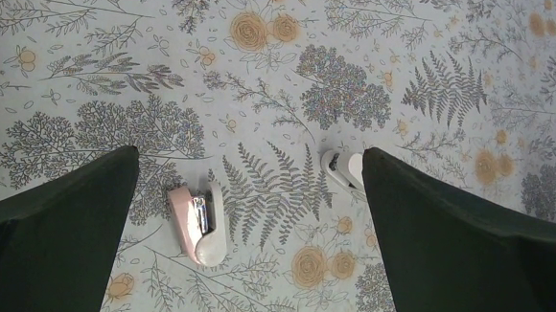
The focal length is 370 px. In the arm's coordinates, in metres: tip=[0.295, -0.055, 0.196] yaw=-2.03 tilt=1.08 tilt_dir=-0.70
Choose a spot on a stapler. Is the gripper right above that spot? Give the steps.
Stapler: pixel (198, 217)
Where the gripper would land: (159, 157)
Error right in the picture ≈ 0.028 m
Error up in the picture ≈ -0.048 m
Picture right, in the arm's axes = (cos(yaw), sin(yaw)) = (cos(-2.03), sin(-2.03)) = (-0.443, -0.896)
Picture up, in the arm's axes = (-sin(yaw), cos(yaw)) = (0.896, -0.443)
Move = error right × picture right + error up × picture up = 0.028 × (-0.443, -0.896) + (-0.048) × (0.896, -0.443) = (-0.055, -0.004) m
New position = tip + move = (0.295, -0.055) + (-0.055, -0.004) = (0.240, -0.059) m
Length of the move = √((-0.055)² + (-0.004)²) = 0.055 m
Lined up (within 0.02 m)? 0.055 ≥ 0.02, so no
